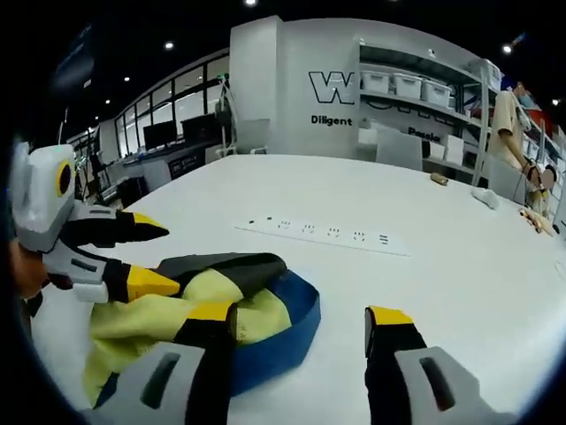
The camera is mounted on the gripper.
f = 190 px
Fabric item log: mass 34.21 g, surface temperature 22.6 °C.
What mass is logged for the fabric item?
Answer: 34.21 g
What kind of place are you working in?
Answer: An indoor office or lab
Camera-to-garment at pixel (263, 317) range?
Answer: 13.7 cm from the camera.
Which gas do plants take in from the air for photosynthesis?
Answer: Carbon dioxide
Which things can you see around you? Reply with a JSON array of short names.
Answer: ["table", "folded fabric", "power outlet strip", "gripper fingers", "shelves", "storage bins", "monitors", "wall lettering", "ceiling lights"]
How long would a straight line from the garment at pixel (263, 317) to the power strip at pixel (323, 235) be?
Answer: My estimate is 18.2 cm.
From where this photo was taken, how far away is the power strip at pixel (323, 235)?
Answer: I'd estimate 29.4 cm.
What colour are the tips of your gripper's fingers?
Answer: Yellow and black
